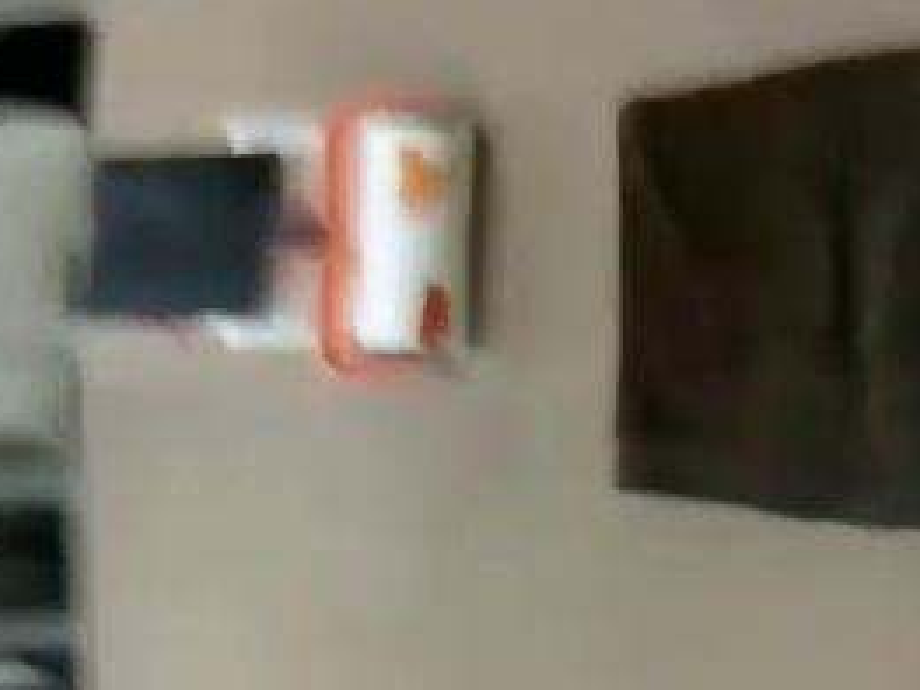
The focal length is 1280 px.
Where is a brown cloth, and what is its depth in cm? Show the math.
Location: (799, 204)
Endpoints: (796, 515), (801, 70)
Span in pixels = √((801 - 796)² + (515 - 70)²) = 445 px
Real span ≈ 16.2 cm
Distance from the camera = focal length × real span / span in pixels = 1280 × 16.2 / 445 = 46.6 cm
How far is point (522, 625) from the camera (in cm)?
57.4
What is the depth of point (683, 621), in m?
0.509
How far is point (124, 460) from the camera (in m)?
0.862
